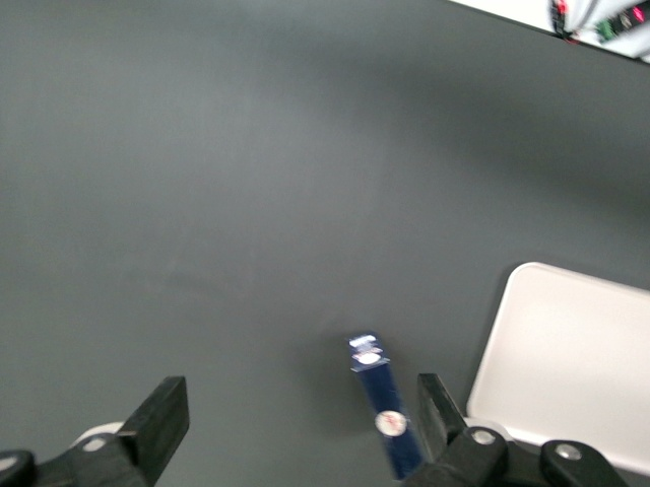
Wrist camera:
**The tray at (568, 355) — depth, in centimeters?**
58.2

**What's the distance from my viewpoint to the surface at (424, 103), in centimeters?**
53.5

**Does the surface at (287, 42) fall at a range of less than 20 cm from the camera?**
no

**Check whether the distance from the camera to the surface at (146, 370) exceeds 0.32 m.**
yes

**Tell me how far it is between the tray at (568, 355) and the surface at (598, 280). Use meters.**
0.120

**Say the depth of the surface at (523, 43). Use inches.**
20.7

